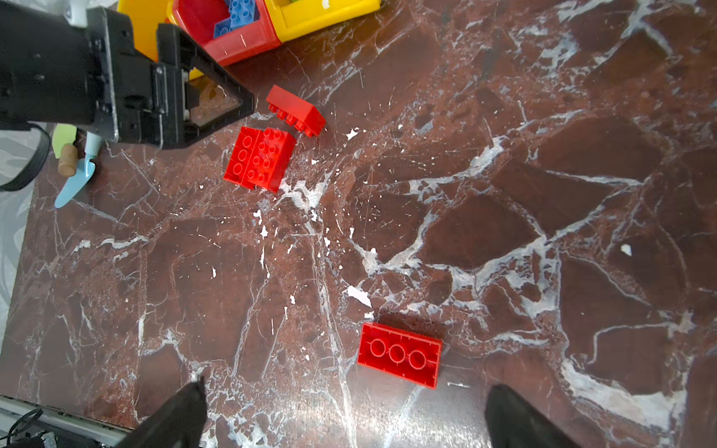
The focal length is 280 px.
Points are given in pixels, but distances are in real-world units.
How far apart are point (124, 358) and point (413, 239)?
41.2 centimetres

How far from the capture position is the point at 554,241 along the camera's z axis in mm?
229

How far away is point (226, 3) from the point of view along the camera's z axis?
15.72 inches

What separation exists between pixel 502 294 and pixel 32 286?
2.461 feet

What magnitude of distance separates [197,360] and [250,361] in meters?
0.08

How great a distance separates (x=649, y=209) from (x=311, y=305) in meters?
0.28

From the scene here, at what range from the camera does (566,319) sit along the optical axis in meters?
0.22

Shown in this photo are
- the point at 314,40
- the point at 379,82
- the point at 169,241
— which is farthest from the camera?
the point at 169,241

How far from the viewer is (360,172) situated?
297 millimetres

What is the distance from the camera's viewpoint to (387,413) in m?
0.24

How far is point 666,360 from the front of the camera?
195mm

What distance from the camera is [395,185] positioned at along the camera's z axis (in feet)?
0.92

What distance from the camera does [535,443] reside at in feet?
0.24

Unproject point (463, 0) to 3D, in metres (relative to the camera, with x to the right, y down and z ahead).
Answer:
(0.103, -0.204, 0.294)

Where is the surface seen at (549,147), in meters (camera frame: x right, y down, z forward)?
(0.154, -0.057, 0.243)

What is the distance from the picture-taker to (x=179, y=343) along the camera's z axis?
13.26 inches

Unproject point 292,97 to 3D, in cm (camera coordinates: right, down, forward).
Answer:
(-7.1, -12.6, 30.7)

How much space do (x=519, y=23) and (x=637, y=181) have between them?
15.9 cm

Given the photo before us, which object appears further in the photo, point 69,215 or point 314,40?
point 69,215

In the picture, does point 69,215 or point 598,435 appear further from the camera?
point 69,215

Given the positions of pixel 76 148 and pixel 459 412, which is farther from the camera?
pixel 76 148

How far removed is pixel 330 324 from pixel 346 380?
0.05m

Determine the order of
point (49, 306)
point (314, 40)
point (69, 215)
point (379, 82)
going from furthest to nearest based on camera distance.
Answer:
1. point (69, 215)
2. point (49, 306)
3. point (314, 40)
4. point (379, 82)
